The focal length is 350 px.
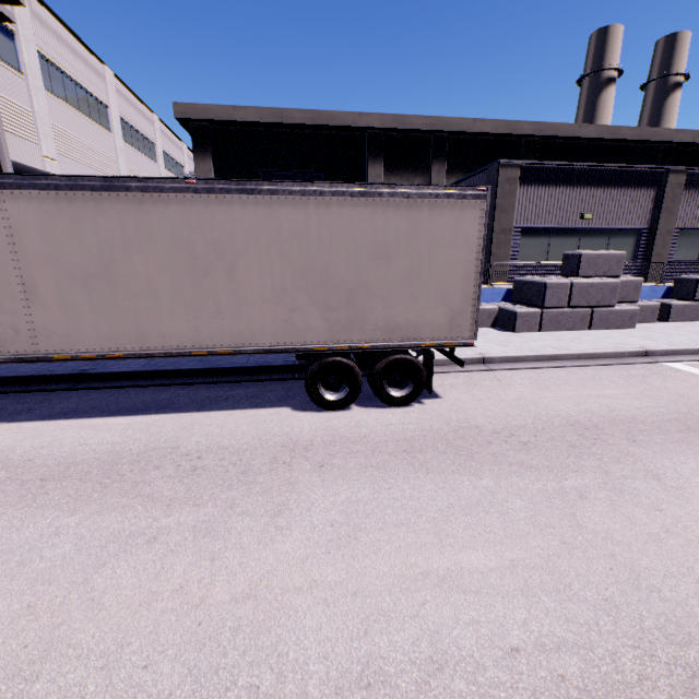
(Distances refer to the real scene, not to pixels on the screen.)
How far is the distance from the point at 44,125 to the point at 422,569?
24632 mm

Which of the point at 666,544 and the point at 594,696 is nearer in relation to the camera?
the point at 594,696

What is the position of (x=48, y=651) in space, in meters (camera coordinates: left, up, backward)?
(2.27, -2.27, -2.63)

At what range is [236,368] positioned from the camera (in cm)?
862

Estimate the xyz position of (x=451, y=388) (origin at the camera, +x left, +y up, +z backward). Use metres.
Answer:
(-2.32, -0.88, -7.94)

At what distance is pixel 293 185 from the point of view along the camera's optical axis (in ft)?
18.6

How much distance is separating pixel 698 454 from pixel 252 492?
256 inches

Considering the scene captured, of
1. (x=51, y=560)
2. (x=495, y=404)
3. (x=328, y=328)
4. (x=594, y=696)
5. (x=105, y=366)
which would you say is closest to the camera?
(x=594, y=696)

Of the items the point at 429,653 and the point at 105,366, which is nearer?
the point at 429,653

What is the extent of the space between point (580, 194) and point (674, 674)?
17.6 m

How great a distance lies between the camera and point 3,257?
533cm

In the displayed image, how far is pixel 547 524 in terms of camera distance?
3.87 meters

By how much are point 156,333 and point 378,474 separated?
4308 mm

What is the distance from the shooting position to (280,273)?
19.5 feet

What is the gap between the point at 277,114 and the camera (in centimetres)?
1936

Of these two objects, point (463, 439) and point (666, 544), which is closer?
point (666, 544)

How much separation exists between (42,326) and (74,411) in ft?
6.50

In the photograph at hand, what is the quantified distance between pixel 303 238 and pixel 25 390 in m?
7.18

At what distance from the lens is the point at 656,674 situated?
8.13 feet

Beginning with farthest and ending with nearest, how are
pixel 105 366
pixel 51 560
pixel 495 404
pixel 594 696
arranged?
1. pixel 105 366
2. pixel 495 404
3. pixel 51 560
4. pixel 594 696

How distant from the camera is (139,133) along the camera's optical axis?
2823 centimetres

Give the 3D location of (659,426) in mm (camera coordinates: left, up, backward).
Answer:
(-5419, -1348, -6117)

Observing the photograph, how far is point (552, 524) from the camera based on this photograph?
387cm
